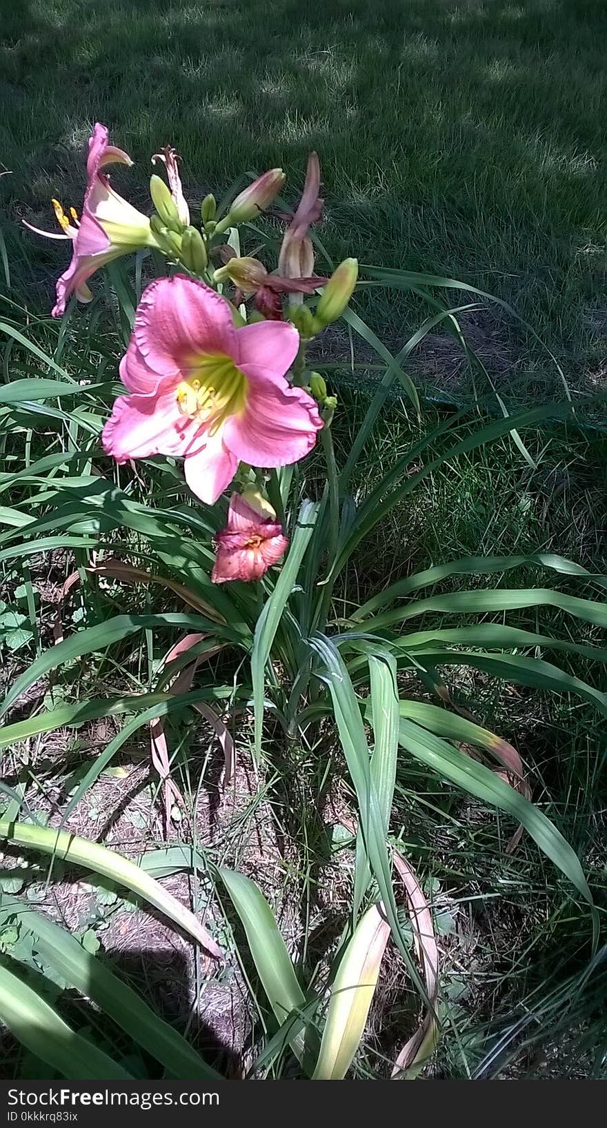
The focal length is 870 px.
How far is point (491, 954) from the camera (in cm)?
63.4
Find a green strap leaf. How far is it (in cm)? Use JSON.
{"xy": [275, 613], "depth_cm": 53.8}
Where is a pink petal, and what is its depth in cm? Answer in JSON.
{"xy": [182, 323], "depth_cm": 46.1}
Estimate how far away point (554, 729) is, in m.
0.72
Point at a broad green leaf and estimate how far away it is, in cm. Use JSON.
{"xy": [363, 784], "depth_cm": 49.9}
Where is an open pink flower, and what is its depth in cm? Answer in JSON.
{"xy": [209, 389], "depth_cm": 49.4}
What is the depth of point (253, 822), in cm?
69.8
